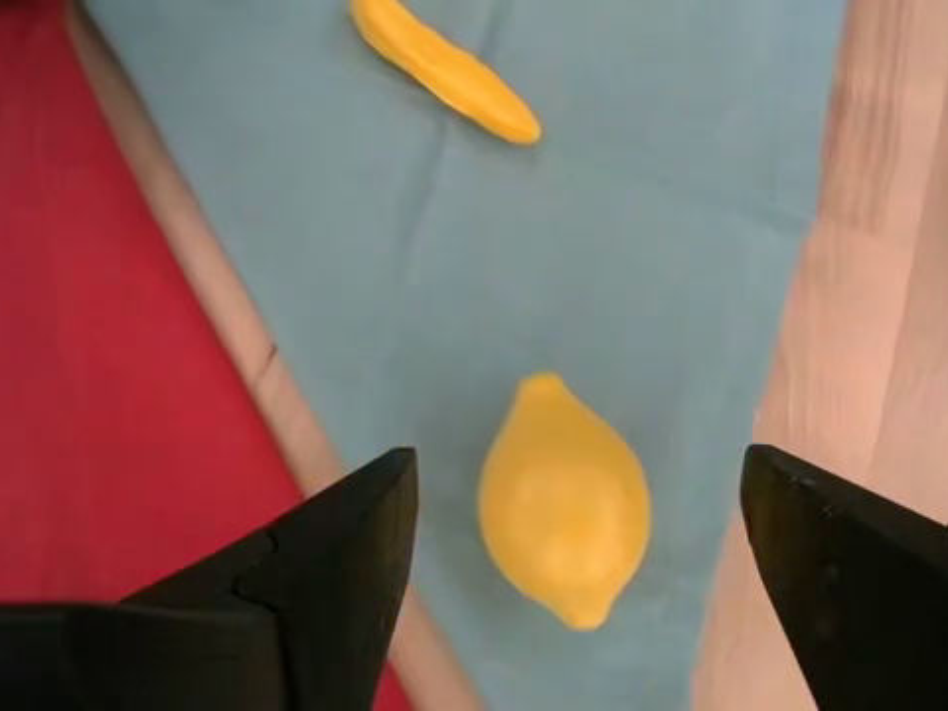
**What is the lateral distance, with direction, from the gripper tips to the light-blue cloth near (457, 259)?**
Estimate: 2.4 centimeters to the left.

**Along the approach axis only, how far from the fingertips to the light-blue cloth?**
Something like 8.8 centimeters.

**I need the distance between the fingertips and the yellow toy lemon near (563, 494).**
Something like 4.4 centimeters.

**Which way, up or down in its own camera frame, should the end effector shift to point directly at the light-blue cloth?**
Camera frame says up.

